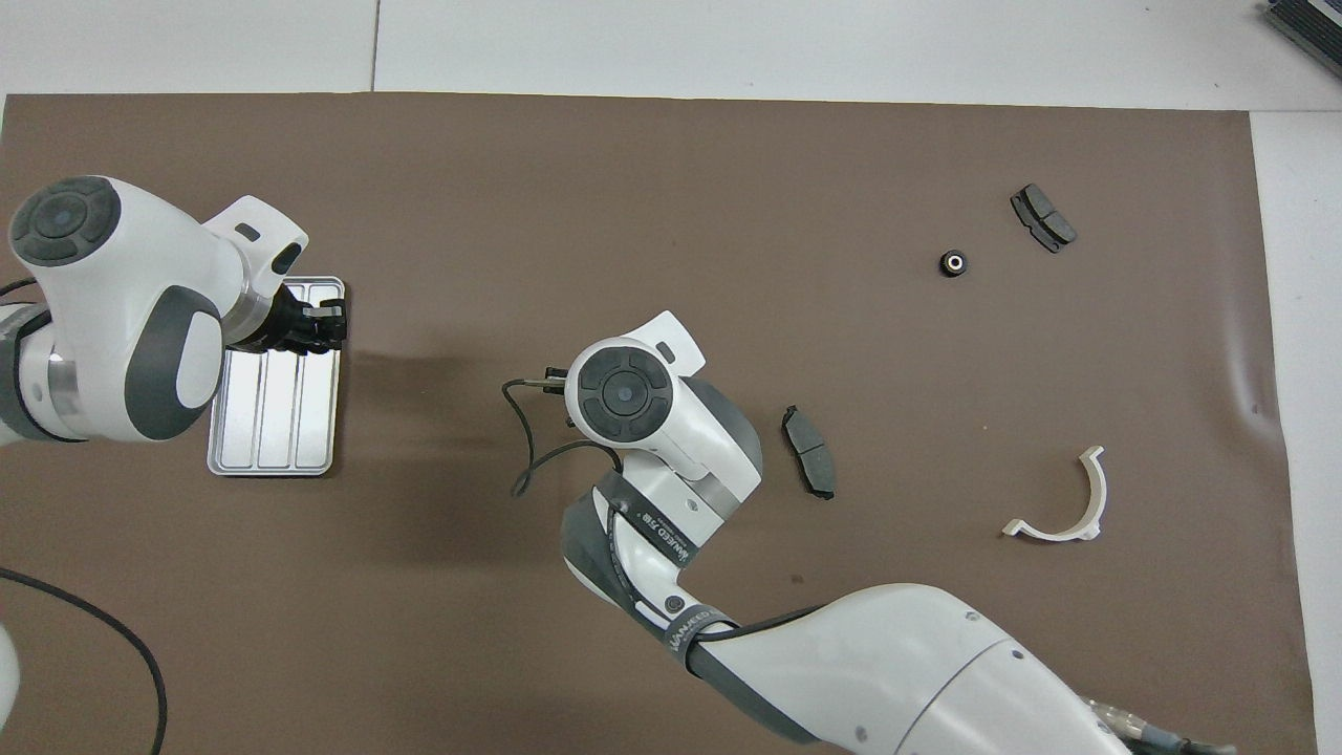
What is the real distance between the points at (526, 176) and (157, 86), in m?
0.498
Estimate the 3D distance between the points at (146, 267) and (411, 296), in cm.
40.8
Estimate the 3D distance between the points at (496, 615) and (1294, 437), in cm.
98.8
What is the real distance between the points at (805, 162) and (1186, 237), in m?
0.488
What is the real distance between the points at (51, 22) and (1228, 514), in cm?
161.3
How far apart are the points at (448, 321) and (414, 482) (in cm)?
20.0
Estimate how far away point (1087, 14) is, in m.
0.964
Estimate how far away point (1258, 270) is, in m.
0.897
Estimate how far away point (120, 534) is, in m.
0.850
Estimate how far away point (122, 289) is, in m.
0.476
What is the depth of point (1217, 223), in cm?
91.4
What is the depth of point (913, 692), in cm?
39.2
